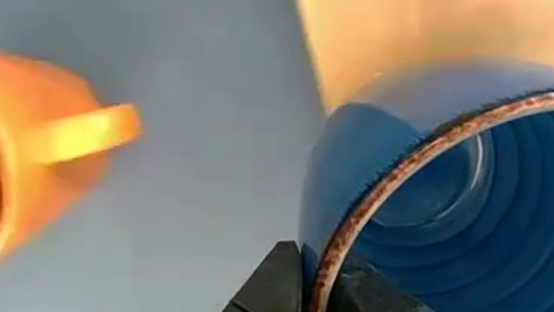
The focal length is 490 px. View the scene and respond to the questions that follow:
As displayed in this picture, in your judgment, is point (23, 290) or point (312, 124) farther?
point (23, 290)

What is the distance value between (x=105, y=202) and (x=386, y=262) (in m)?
0.160

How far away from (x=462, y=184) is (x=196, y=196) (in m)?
0.134

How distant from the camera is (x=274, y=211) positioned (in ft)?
0.794

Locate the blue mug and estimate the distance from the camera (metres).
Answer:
(519, 220), 0.145 metres

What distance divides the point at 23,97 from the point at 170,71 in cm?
7.4

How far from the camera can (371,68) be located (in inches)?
7.40

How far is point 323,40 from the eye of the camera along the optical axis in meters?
0.190

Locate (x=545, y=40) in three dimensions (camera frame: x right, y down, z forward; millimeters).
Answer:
(97, -41, 178)

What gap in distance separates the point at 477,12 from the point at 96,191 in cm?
19.7

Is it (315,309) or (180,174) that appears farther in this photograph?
(180,174)

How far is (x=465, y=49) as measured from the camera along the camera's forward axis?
0.599ft

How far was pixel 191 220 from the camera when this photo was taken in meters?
0.249

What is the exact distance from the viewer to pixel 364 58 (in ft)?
0.616

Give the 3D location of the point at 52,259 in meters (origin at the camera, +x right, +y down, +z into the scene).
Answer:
(-0.124, 0.057, 0.265)

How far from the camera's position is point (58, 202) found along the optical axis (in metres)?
0.189

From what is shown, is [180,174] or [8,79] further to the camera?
[180,174]

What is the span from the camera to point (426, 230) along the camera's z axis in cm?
16.2
